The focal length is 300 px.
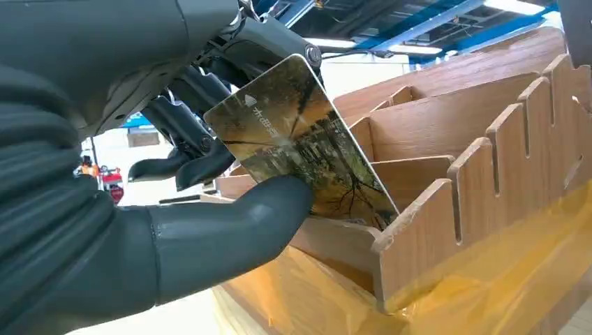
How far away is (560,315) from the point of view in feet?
0.451

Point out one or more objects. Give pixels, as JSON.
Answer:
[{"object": "slotted wooden box", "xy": [481, 140]}, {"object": "brown landscape-printed card", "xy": [299, 143]}]
